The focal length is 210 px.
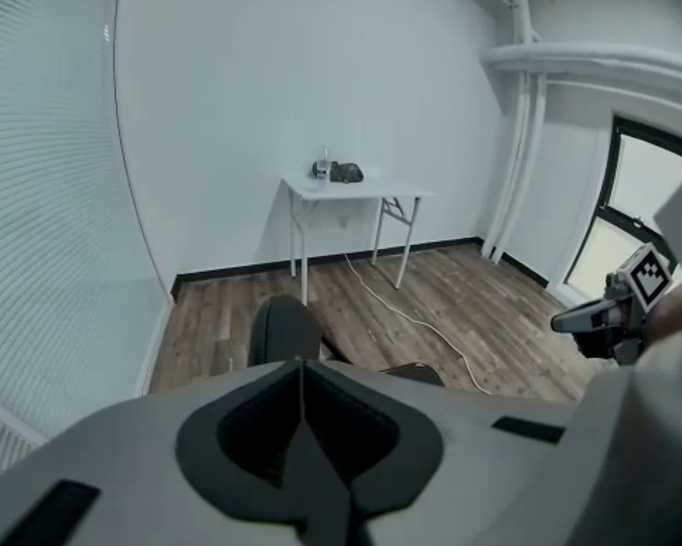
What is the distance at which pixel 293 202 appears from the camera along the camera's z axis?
140.3 cm

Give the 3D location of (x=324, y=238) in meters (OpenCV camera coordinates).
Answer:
(-0.129, -0.283, 1.724)

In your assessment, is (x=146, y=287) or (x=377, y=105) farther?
(x=377, y=105)

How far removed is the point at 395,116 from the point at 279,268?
1.501m

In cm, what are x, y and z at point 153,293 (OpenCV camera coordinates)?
(-109.9, 14.3, 97.1)

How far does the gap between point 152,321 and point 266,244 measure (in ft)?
3.139

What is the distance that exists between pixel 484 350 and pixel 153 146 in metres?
2.412

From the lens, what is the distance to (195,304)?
1255 mm

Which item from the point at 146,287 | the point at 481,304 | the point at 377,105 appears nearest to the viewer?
the point at 146,287

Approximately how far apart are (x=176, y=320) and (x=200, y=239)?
1.964 ft

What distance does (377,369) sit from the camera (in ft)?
3.561

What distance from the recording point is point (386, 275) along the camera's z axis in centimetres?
181.2

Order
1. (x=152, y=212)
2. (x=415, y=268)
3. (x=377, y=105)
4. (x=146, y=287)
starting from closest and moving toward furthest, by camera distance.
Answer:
(x=146, y=287) → (x=152, y=212) → (x=377, y=105) → (x=415, y=268)

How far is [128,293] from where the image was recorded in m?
0.714

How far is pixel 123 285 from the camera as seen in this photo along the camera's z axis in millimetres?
685

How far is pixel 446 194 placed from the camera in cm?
198.1

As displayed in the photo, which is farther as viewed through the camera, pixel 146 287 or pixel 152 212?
pixel 152 212

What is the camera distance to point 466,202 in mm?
2160

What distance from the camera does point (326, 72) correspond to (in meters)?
1.047

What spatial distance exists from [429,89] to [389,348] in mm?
1917

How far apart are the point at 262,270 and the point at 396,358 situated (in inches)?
46.14

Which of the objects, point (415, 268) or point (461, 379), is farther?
point (415, 268)

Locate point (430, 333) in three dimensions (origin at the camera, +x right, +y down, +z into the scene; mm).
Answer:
(575, 380, 1334)
